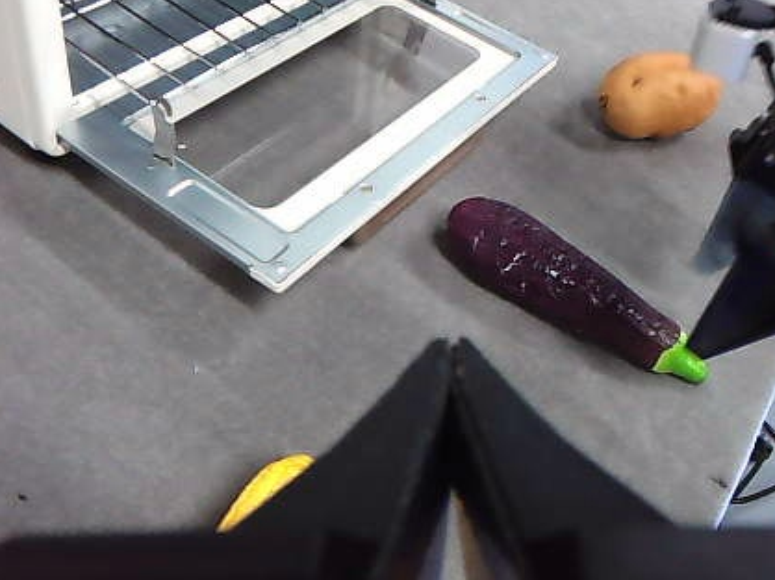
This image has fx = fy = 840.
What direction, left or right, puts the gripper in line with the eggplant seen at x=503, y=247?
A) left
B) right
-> B) right
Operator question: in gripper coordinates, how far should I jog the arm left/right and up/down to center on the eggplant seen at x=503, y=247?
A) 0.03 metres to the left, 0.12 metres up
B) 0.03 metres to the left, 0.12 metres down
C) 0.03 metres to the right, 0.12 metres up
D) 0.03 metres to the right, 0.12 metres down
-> D) 0.03 metres to the right, 0.12 metres down
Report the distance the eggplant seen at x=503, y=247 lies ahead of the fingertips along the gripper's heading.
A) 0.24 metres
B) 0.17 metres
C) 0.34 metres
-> C) 0.34 metres
